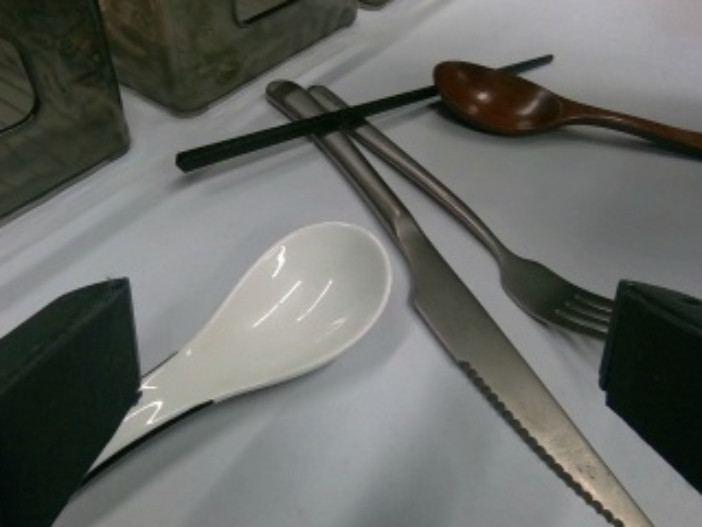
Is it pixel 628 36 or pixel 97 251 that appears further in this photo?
pixel 628 36

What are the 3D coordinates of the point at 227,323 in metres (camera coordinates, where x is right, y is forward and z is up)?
(-0.037, 0.139, -0.018)

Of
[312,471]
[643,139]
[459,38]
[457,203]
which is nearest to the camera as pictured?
[312,471]

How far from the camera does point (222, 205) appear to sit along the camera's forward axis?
18.3cm

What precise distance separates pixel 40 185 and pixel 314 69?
0.15 metres

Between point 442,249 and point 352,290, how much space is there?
0.169 ft

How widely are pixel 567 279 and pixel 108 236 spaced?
0.17 meters

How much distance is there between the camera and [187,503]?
0.12 m

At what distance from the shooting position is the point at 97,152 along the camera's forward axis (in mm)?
183

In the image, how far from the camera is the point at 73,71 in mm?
158

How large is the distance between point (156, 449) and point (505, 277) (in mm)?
126

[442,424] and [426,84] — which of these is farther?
[426,84]

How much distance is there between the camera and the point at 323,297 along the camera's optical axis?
145 millimetres

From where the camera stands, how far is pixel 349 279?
5.77 inches

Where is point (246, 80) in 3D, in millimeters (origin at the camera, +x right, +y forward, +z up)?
(-52, 234, 91)

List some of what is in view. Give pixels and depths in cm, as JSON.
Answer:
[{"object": "steel knife", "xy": [474, 339], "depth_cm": 15.5}, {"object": "white spoon", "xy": [301, 290], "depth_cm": 14.6}, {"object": "fork", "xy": [521, 273], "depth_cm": 17.7}, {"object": "brown wooden spoon", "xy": [521, 104], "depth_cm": 23.0}]

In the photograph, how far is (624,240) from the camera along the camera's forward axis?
19.9 centimetres

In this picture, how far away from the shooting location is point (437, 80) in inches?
9.02
